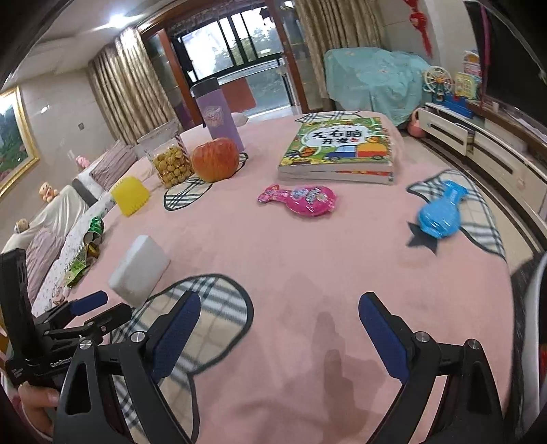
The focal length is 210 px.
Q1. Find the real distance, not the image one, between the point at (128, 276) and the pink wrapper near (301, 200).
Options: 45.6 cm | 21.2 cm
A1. 21.2 cm

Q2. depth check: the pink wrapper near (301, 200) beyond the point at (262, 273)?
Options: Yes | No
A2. Yes

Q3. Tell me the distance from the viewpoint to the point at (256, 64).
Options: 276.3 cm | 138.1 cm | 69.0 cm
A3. 276.3 cm

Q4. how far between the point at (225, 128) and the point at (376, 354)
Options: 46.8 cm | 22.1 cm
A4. 46.8 cm

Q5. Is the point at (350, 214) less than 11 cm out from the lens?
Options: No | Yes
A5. No

